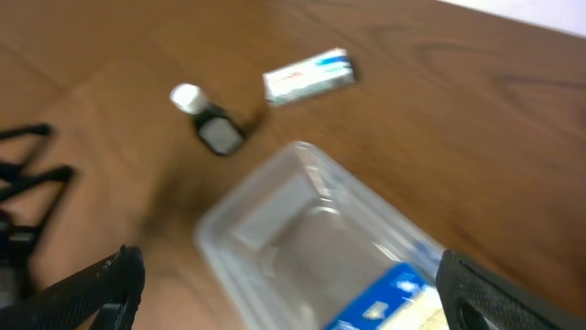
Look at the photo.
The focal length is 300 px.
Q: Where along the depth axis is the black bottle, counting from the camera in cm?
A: 40.2
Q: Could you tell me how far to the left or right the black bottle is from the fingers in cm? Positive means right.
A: -9.6
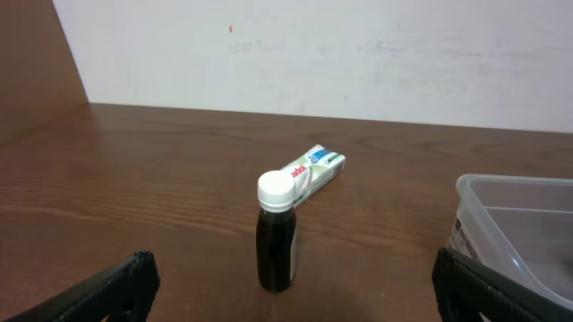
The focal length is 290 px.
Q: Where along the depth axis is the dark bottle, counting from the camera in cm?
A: 23.3
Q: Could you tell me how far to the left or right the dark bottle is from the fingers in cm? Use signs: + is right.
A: -0.8
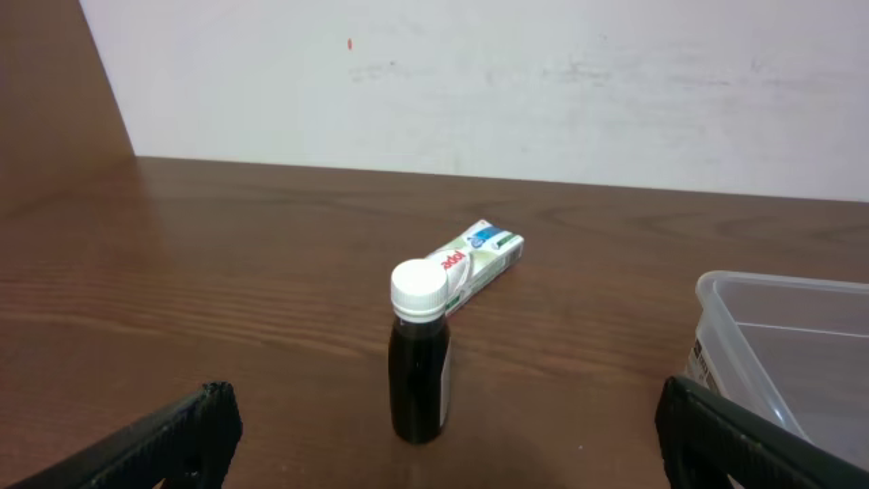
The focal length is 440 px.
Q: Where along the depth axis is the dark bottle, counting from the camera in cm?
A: 23.4
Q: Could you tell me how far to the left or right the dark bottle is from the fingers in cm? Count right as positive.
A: -0.8
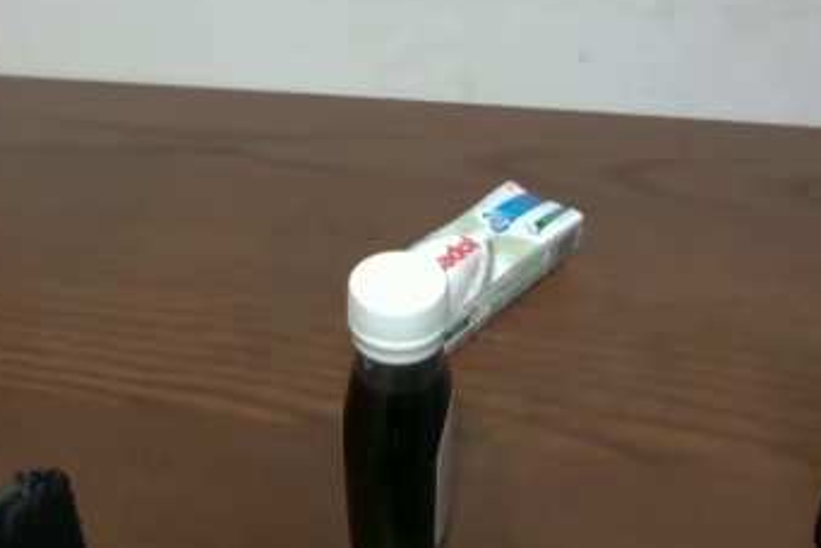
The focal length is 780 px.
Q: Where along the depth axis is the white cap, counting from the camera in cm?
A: 22.6
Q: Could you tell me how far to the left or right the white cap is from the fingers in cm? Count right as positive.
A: -0.7
